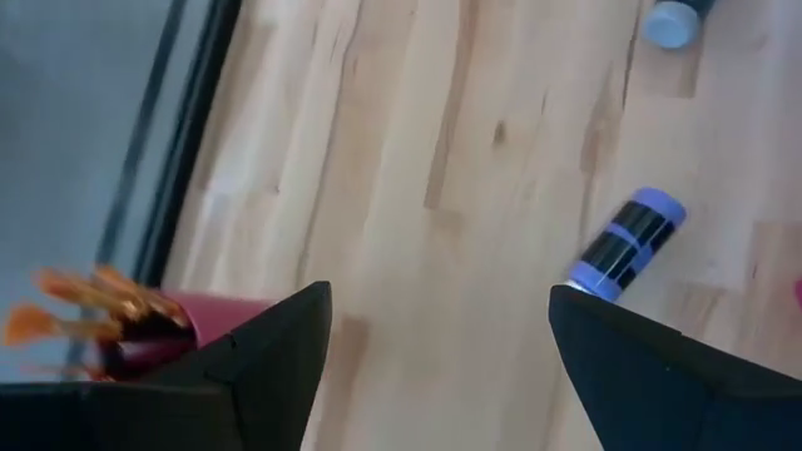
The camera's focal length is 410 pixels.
The straight-line distance between the gripper tips and the white cap at pixel (x=672, y=24) is 0.28 metres.
